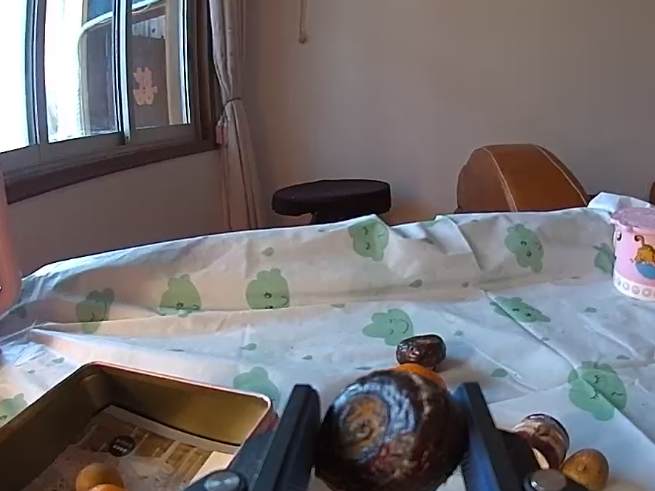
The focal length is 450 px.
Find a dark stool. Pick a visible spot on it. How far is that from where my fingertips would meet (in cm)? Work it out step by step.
Where the fingertips would meet: at (384, 399), depth ≈ 13.1 cm
Dark stool: at (330, 201), depth ≈ 206.7 cm
Ahead = object depth − fingertip depth = 206.7 − 13.1 = 193.6 cm
Right of the fingertips ≈ -25.6 cm
Down from the fingertips ≈ -40.8 cm
Total distance = √(ahead² + right² + down²) = √(193.6² + (-25.6)² + (-40.8)²) = 199.5 cm
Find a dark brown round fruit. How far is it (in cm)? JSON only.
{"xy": [391, 438], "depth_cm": 9.6}
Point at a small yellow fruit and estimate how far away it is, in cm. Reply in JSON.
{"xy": [588, 468], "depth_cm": 19.4}
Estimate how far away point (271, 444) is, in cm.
9.0
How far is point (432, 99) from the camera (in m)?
2.385
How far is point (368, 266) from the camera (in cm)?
46.8
